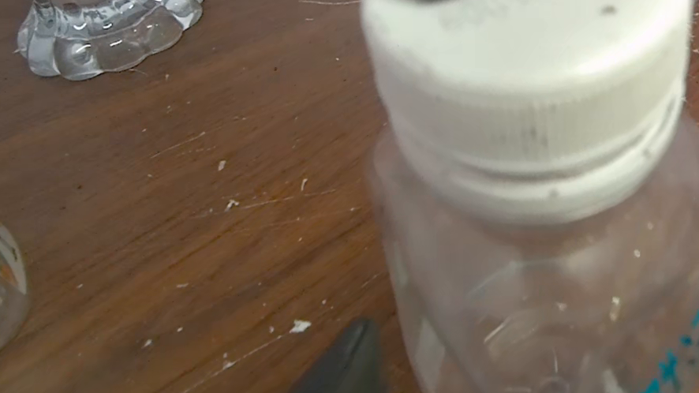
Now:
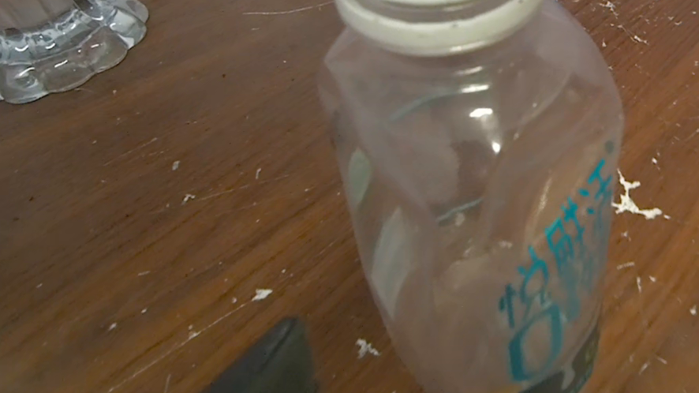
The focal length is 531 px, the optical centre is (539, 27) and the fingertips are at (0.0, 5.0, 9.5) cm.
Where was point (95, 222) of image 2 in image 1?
[138, 221]
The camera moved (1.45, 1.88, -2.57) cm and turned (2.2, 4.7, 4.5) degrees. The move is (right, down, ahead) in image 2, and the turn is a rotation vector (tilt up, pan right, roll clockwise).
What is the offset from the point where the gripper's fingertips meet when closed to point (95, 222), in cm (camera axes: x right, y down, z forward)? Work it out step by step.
In image 1: (138, 221)
Lens distortion: small
Corrected for the turn = (138, 221) rotated by (-2.2, -4.7, -4.5) degrees = (77, 294)
Shift in y = 294 - 222 = 72 px
Pixels from centre = 294 - 27 = 267 px
Depth = (focal length * move down - pixels from centre * move ahead) / shift = (531 * 1.88 - 267 * (-2.57)) / 72 = (998.28 - (-686.19)) / 72 = 1684.47 / 72 = 23.4 cm
Right of the camera ≈ -19.7 cm
Down from the camera ≈ 7.9 cm
Offset = (right, down, depth) - fingertips = (-19.7, 7.9, 23.4) - (0.0, 5.0, 9.5) = (-19.7, 2.9, 13.9) cm
Would closing now pinch that exact spot? no
